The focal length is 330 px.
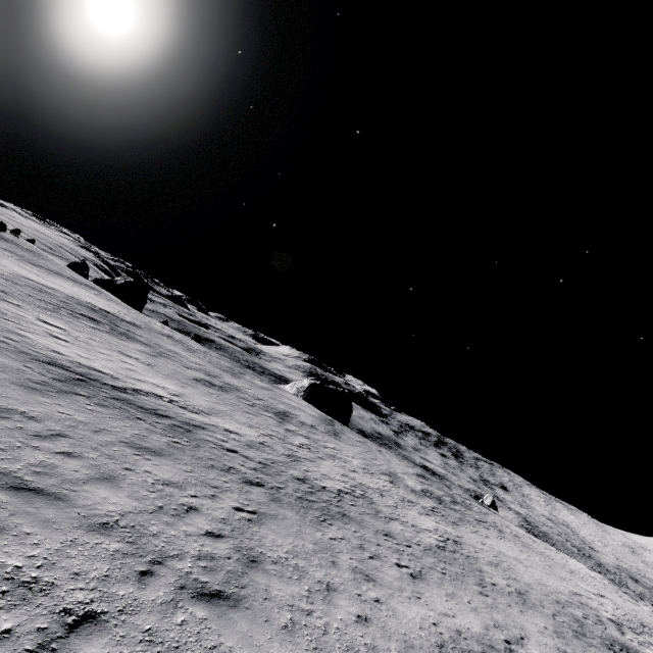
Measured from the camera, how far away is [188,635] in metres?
5.18

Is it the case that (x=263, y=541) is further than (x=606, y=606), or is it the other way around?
(x=606, y=606)

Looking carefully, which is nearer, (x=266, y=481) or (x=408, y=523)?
(x=266, y=481)

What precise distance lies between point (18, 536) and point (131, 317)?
1705 inches

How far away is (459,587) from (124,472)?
13.2 meters

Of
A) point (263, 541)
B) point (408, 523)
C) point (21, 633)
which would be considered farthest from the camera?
point (408, 523)

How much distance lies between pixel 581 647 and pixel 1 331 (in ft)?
91.8

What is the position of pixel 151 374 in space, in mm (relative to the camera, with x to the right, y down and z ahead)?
(-11246, 3115, 20984)

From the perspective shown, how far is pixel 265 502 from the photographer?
11367 millimetres

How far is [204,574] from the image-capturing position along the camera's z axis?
21.7ft

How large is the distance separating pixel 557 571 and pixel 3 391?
34.4m

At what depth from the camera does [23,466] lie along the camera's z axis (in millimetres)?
6941

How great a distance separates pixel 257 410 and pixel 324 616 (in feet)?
71.1

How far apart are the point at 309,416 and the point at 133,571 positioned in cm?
3491

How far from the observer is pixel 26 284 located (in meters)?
28.3

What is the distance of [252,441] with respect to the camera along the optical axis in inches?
710

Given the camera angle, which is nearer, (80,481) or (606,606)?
(80,481)

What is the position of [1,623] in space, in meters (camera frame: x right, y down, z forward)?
(-4.03, 3.69, 4.05)

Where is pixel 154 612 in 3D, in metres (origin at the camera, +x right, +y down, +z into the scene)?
(-2.77, 4.61, 5.25)

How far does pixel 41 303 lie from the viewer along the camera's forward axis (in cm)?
2442

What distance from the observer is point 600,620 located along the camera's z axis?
58.6 feet

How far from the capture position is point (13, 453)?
718 centimetres

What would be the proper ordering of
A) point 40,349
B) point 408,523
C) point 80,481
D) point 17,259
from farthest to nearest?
point 17,259 → point 408,523 → point 40,349 → point 80,481
